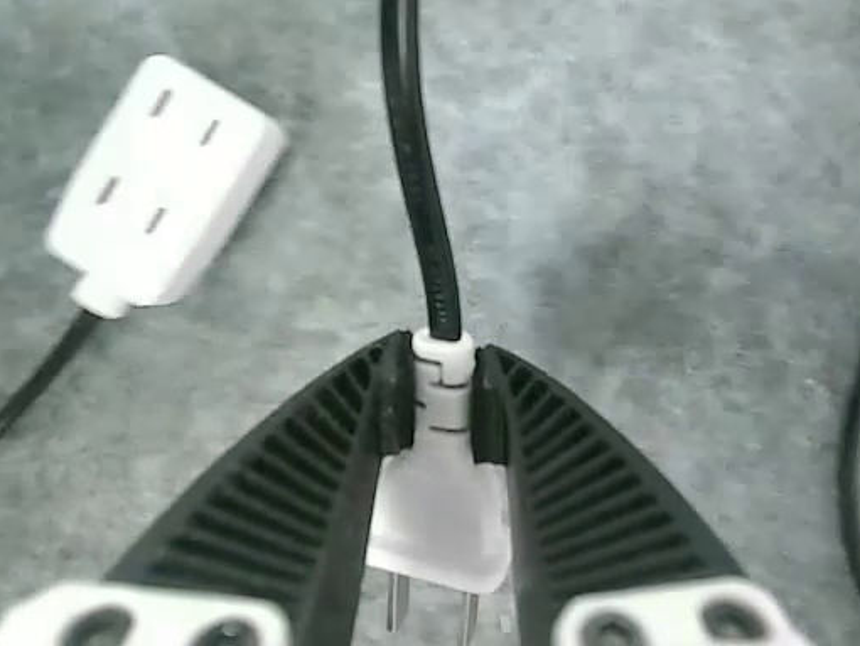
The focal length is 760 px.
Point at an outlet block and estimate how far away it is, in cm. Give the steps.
Location: (162, 198)
Edges: (85, 311), (223, 89)
Apparent span = √((223 - 85)² + (311 - 89)²) = 261 px
Actual span ≈ 5.9 cm
Distance = focal length · actual span / apparent span = 760 · 5.9 / 261 = 17.2 cm
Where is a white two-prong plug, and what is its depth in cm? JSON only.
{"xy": [439, 496], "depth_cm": 13.7}
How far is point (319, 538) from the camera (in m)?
0.09
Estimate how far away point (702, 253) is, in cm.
19.4
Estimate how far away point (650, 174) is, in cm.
19.3
